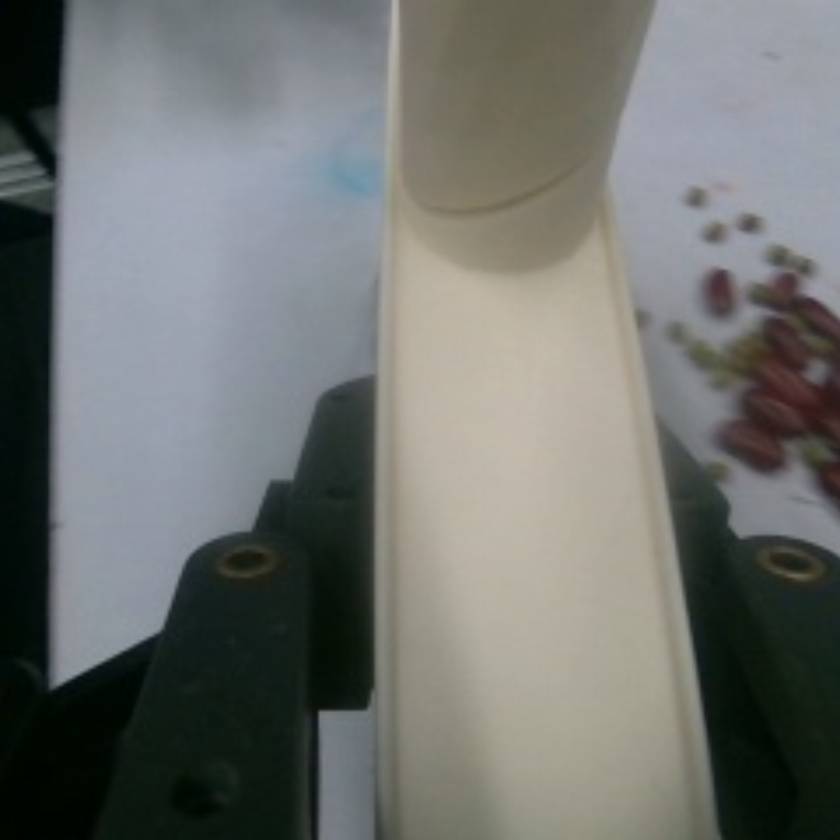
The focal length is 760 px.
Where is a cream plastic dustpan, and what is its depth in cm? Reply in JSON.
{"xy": [537, 691], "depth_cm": 6.8}
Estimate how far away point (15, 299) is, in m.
0.228
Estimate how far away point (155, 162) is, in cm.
22.8
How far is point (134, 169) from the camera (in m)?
0.227
